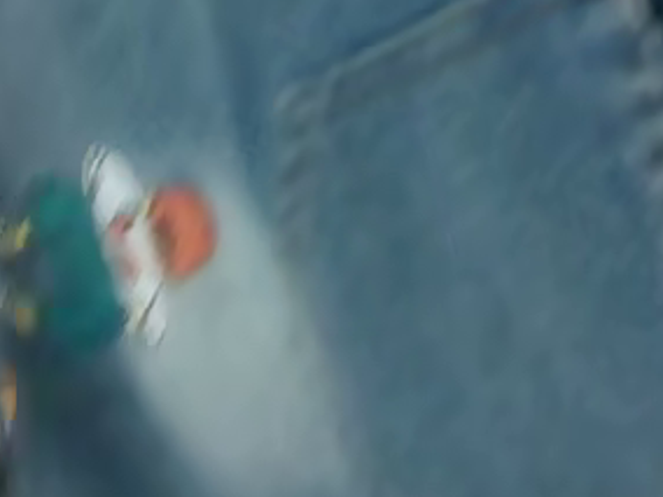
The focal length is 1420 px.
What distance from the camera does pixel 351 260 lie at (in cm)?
30.9

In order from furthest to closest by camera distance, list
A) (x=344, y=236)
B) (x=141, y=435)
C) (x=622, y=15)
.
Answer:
(x=141, y=435) > (x=344, y=236) > (x=622, y=15)

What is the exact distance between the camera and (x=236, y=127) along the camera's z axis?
334 millimetres

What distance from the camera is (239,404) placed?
380mm

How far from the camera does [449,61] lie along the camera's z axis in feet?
0.855

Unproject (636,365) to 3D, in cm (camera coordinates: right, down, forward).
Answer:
(5.1, 2.0, 24.2)

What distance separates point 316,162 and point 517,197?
0.214 feet

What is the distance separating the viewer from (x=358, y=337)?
1.037ft

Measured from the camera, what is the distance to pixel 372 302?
306mm

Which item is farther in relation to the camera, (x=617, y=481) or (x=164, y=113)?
(x=164, y=113)

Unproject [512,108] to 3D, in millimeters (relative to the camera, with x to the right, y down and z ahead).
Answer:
(31, -24, 249)

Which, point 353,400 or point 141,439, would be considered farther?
point 141,439

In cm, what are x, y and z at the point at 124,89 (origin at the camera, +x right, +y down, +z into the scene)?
(-5.5, -4.3, 37.9)

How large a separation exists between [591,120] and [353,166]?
73mm

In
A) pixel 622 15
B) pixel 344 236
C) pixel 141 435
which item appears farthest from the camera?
pixel 141 435

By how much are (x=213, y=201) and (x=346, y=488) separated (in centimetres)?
7.9

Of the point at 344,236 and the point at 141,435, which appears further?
the point at 141,435

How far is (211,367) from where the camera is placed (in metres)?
0.387

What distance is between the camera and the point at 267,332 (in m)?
0.354

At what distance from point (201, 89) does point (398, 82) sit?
79 mm

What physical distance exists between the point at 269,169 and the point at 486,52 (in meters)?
0.089

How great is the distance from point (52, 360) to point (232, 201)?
0.176m

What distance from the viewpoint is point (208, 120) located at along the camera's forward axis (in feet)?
1.125
